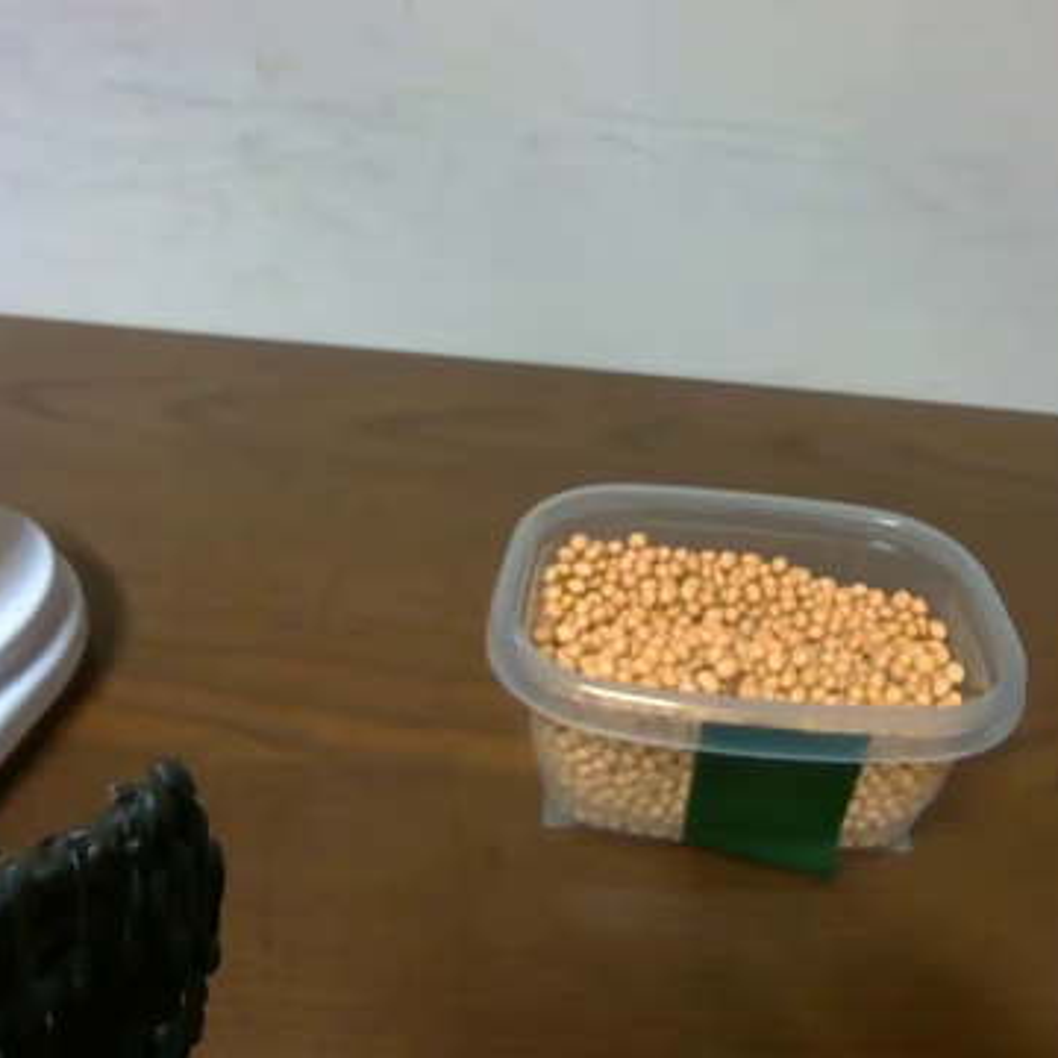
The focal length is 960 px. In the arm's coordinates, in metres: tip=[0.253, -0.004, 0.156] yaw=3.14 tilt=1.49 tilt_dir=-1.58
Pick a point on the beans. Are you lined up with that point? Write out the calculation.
Beans: at (747, 624)
Going straight down, the gripper lands: below the picture
Error right in the picture ≈ 0.032 m
Error up in the picture ≈ 0.187 m
Picture right, in the arm's axes = (cos(yaw), sin(yaw)) = (cos(3.14), sin(3.14)) = (-1.000, 0.002)
Picture up, in the arm's axes = (-sin(yaw), cos(yaw)) = (-0.002, -1.000)
Move = error right × picture right + error up × picture up = 0.032 × (-1.000, 0.002) + 0.187 × (-0.002, -1.000) = (-0.032, -0.187) m
New position = tip + move = (0.253, -0.004) + (-0.032, -0.187) = (0.221, -0.191) m
Length of the move = √((-0.032)² + (-0.187)²) = 0.190 m
Lined up (within 0.02 m)? 0.190 ≥ 0.02, so no
